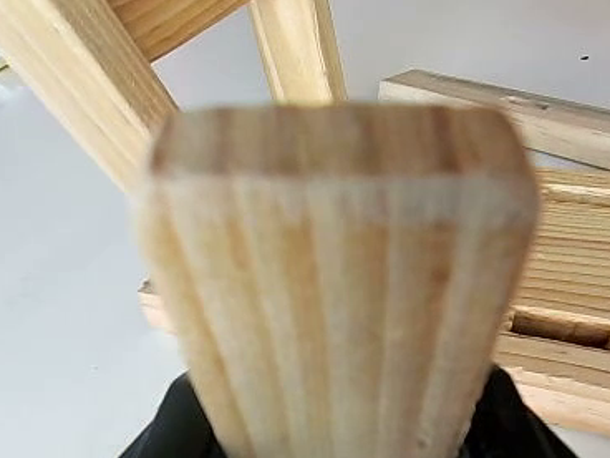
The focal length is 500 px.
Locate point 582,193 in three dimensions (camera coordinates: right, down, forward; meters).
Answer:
(0.132, -0.017, 0.241)

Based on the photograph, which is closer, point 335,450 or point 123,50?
point 335,450

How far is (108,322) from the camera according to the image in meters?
0.263

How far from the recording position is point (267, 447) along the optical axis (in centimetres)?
5.8

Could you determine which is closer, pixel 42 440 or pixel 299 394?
pixel 299 394

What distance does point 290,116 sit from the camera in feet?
0.147

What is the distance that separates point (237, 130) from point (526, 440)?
49 mm

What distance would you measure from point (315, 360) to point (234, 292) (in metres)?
0.011

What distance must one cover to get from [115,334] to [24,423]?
57 mm

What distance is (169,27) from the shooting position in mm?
199

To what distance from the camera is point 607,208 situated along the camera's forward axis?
0.736 ft

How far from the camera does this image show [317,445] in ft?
0.186

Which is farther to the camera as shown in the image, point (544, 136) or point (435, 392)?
point (544, 136)

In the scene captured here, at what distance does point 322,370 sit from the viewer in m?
0.050

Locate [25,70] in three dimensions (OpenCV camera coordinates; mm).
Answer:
(-81, -45, 161)

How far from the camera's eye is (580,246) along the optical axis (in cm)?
20.6

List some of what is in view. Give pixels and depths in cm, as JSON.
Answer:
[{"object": "loose crossbar", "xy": [334, 352], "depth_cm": 4.9}]

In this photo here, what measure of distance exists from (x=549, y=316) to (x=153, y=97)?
15.5 centimetres
